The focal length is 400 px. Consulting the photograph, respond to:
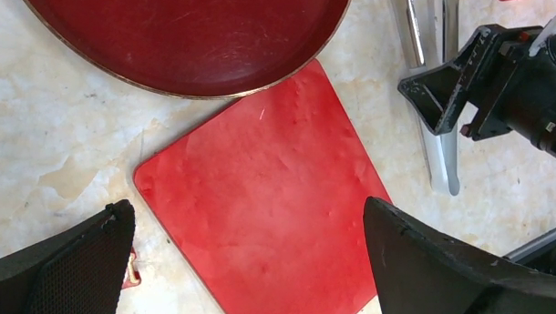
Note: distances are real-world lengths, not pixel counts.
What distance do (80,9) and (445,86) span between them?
0.309m

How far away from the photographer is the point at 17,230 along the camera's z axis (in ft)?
0.916

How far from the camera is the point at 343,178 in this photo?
15.54 inches

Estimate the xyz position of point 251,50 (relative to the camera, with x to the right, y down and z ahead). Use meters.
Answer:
(-0.024, -0.094, 0.348)

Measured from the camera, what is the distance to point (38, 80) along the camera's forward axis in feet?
0.919

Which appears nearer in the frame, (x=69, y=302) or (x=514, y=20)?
(x=69, y=302)

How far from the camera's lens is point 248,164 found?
13.77 inches

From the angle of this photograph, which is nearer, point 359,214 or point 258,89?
point 258,89

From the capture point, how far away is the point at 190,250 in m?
0.331

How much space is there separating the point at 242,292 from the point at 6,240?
196mm

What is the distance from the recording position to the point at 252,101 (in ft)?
1.137

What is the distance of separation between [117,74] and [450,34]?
14.37 inches

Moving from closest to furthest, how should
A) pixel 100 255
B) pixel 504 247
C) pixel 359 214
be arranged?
pixel 100 255, pixel 359 214, pixel 504 247

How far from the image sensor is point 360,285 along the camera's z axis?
0.413 m

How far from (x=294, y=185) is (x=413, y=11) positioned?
23.1cm

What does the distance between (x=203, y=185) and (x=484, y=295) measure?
0.908 feet

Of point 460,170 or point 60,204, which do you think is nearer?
point 60,204

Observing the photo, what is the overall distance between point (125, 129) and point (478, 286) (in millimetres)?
286

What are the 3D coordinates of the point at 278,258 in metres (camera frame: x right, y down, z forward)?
(0.000, 0.095, 0.369)

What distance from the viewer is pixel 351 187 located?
1.313 feet

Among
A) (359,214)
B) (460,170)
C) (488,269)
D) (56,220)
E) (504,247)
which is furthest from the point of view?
(504,247)

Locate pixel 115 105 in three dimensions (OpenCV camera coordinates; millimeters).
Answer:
(-130, -41, 305)

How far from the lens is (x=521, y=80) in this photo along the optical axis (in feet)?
1.044
